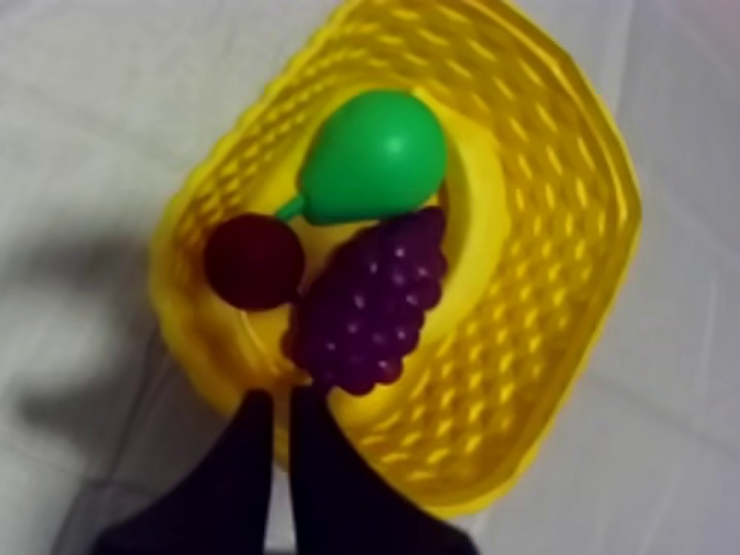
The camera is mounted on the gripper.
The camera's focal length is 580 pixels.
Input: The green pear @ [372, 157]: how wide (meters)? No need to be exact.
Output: about 0.07 meters
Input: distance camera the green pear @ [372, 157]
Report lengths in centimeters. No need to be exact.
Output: about 26 centimeters
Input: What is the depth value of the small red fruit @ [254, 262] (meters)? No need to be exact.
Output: about 0.26 meters
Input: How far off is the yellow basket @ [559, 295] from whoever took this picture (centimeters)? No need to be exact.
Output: about 27 centimeters
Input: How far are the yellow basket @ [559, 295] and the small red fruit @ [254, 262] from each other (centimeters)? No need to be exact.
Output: about 15 centimeters
